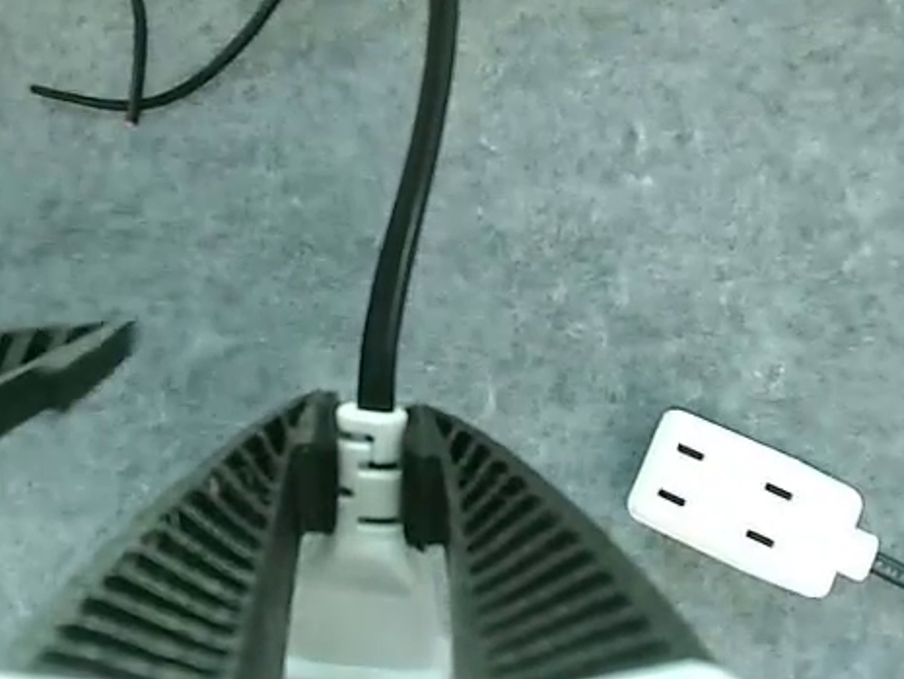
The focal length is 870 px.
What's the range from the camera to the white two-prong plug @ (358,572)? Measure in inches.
4.8 inches
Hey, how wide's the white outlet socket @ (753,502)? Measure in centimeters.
3.0 centimeters
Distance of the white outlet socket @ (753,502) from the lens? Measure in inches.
8.2 inches
